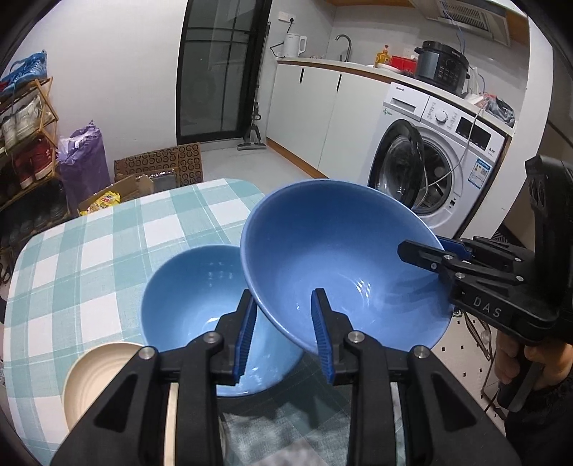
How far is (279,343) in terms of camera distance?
0.672ft

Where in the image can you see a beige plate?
(93, 376)

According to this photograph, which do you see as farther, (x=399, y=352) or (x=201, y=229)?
(x=201, y=229)

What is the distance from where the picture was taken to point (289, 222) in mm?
190

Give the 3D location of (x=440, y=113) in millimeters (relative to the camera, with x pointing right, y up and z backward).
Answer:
(652, 523, -638)

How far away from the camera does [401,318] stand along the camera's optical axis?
0.156 meters

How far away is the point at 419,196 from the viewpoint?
739 millimetres

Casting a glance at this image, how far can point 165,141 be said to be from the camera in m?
0.965

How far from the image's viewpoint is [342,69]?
104.1 centimetres

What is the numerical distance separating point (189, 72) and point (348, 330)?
1888mm

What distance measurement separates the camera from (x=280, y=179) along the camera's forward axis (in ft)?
5.079

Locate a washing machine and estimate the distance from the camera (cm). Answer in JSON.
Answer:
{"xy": [441, 161], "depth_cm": 78.5}

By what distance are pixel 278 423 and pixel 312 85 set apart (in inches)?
67.73

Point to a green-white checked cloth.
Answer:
[90,251]

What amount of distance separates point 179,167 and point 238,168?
0.599 metres

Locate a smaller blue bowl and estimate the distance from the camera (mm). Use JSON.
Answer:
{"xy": [190, 298], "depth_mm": 240}

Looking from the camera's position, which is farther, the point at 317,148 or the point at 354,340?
the point at 317,148

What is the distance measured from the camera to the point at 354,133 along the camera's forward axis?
3.822 ft

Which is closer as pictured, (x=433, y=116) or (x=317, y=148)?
(x=433, y=116)

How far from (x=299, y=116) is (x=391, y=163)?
36.08 inches

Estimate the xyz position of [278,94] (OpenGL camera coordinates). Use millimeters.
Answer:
(-58, 1248, -1627)
